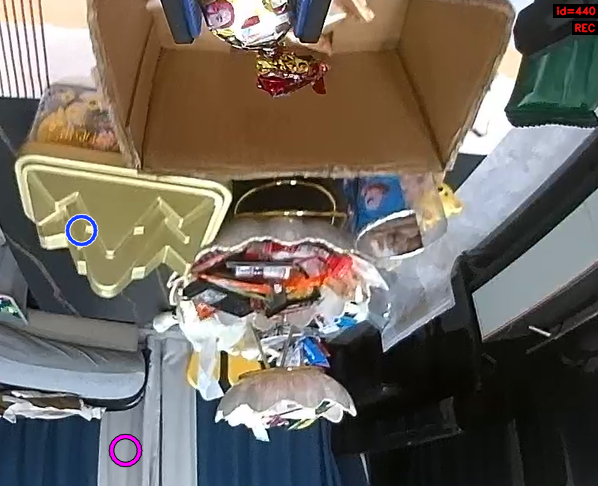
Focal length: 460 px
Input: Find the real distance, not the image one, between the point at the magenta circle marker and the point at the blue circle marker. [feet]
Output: 7.8 ft.
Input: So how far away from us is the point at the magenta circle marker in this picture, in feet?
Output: 7.5 ft.
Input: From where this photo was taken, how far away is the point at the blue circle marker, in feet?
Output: 1.2 ft.
